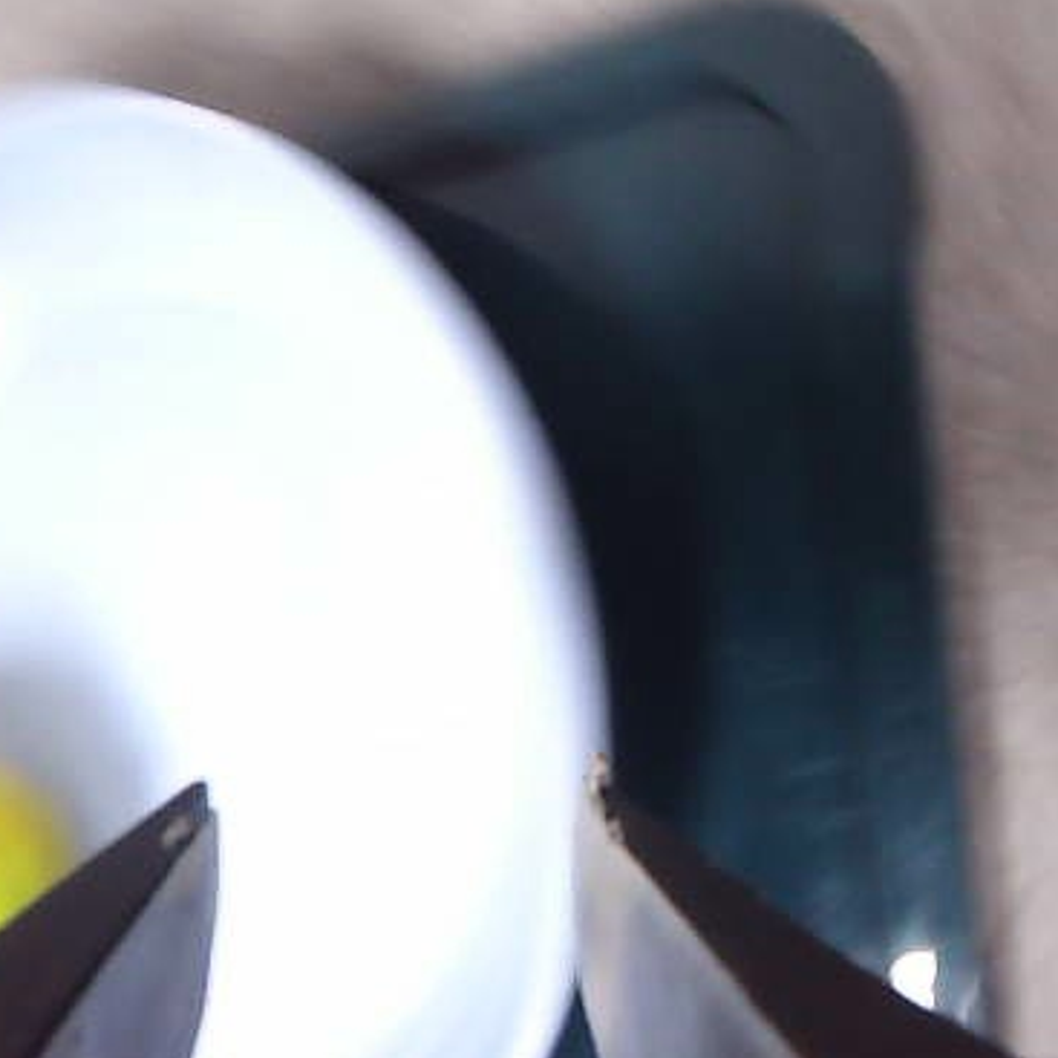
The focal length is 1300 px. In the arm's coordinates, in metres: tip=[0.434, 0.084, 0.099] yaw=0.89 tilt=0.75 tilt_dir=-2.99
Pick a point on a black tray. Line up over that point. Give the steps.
Black tray: at (673, 220)
Going straight down, the gripper lands at: (698, 824)
Gap right in the image ≈ 0.002 m
Gap up in the image ≈ 0.084 m
Image right, in the arm's axes = (cos(yaw), sin(yaw)) = (cos(0.89), sin(0.89)) = (0.629, 0.777)
Image up, in the arm's axes = (-sin(yaw), cos(yaw)) = (-0.777, 0.629)
Move = gap right × image right + gap up × image up = 0.002 × (0.629, 0.777) + 0.084 × (-0.777, 0.629) = (-0.064, 0.054) m
Goal = tip + move = (0.434, 0.084) + (-0.064, 0.054) = (0.370, 0.138) m
Length of the move = √((-0.064)² + 0.054²) = 0.084 m
Lined up to begin with (within 0.02 m)? 0.084 ≥ 0.02, so no
